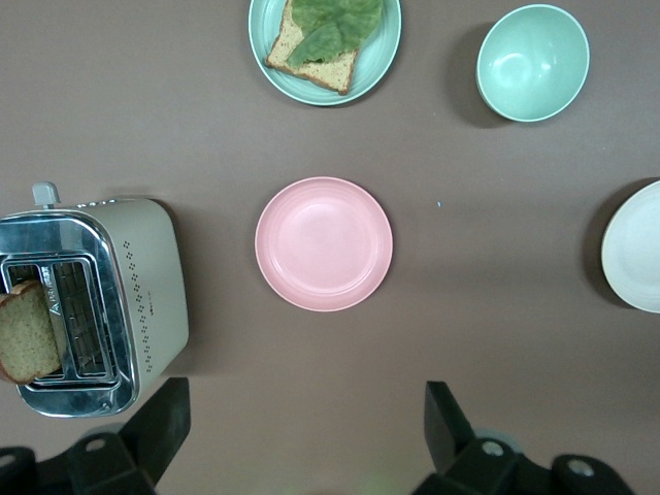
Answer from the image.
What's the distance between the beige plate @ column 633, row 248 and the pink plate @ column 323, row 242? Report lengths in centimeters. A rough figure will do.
44 cm or so.
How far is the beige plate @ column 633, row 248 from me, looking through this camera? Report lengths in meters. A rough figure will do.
That's 0.56 m.
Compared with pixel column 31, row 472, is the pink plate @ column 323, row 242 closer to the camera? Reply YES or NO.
NO
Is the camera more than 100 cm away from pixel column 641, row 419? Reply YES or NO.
NO
